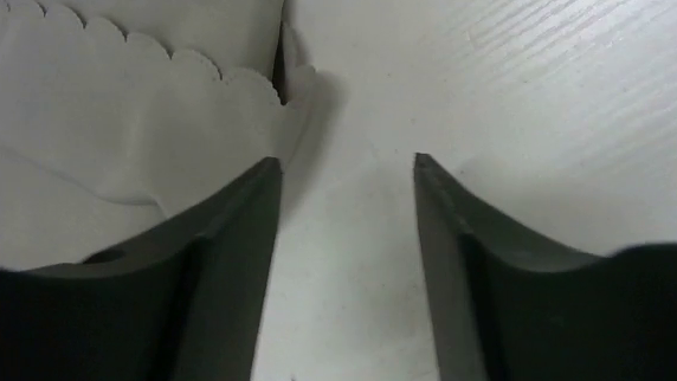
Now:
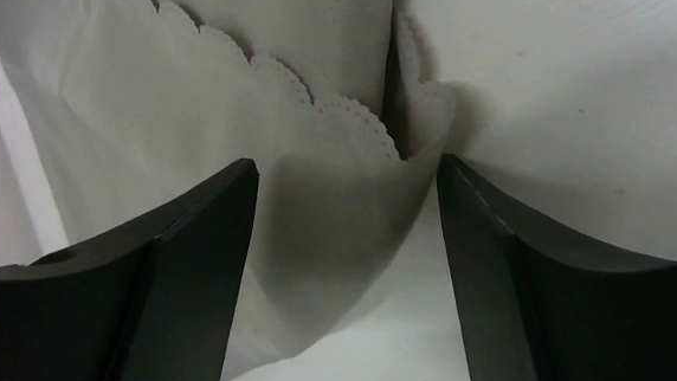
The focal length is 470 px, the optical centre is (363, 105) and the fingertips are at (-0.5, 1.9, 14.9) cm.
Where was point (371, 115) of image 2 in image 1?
[262, 78]
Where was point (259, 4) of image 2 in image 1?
[186, 14]
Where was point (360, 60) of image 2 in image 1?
[259, 50]
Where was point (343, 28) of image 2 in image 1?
[249, 28]
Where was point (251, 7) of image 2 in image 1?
[179, 17]
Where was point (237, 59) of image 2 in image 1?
[160, 56]
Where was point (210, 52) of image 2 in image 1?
[134, 52]
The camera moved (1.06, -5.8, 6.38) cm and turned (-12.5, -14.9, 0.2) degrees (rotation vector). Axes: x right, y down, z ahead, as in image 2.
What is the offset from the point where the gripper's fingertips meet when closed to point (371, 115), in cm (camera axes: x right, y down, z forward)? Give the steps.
Same point in image 1: (262, 78)
Lens distortion: small
Without the rotation = (262, 78) rotated by (12.5, 14.9, -0.2) degrees = (385, -27)
Parallax in y = -27 - 115 = -142 px
Pixels from centre = -27 - 105 = -132 px
Depth = (focal length * move down - pixels from centre * move ahead) / parallax = (470 * (-5.8) - (-132) * 6.38) / (-142) = (-2726 - (-842.16)) / (-142) = -1883.84 / (-142) = 13.3 cm
Right of the camera = (x - centre x) * depth / focal length = (371 - 363) * 13.3 / 470 = 0.2 cm
Down from the camera = (y - centre y) * depth / focal length = (115 - 105) * 13.3 / 470 = 0.3 cm
From the fingertips = (right, down, depth) - fingertips = (0.2, 0.3, 13.3) - (-0.5, 1.9, 14.9) = (0.7, -1.6, -1.6) cm
Between the fingers? no
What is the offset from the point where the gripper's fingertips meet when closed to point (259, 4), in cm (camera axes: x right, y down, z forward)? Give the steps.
Same point in image 1: (186, 14)
Lens distortion: small
Without the rotation = (186, 14) rotated by (12.5, 14.9, -0.2) degrees = (309, -89)
Parallax in y = -89 - 4 = -93 px
Pixels from centre = -89 - 105 = -194 px
Depth = (focal length * move down - pixels from centre * move ahead) / parallax = (470 * (-5.8) - (-194) * 6.38) / (-93) = (-2726 - (-1237.72)) / (-93) = -1488.28 / (-93) = 16.0 cm
Right of the camera = (x - centre x) * depth / focal length = (259 - 363) * 16.0 / 470 = -3.5 cm
Down from the camera = (y - centre y) * depth / focal length = (4 - 105) * 16.0 / 470 = -3.4 cm
From the fingertips = (right, down, depth) - fingertips = (-3.5, -3.4, 16.0) - (-0.5, 1.9, 14.9) = (-3.0, -5.3, 1.1) cm
Between the fingers? no
